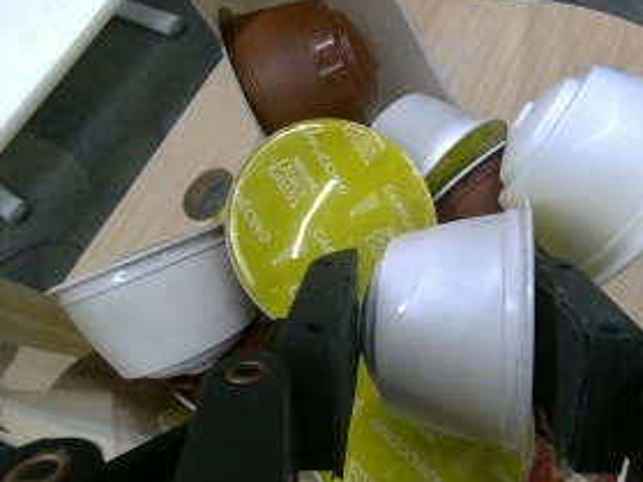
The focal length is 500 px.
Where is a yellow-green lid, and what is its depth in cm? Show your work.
Position in the image: (330, 192)
Opposite edges: (243, 281), (391, 143)
Apparent size = sqrt((391 - 243)^2 + (281 - 143)^2) = 202 px
True size ≈ 5.1 cm
Depth = focal length * true size / apparent size = 500 * 5.1 / 202 = 12.6 cm
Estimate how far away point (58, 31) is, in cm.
9.0
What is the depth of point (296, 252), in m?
0.118
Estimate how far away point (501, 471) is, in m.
0.108
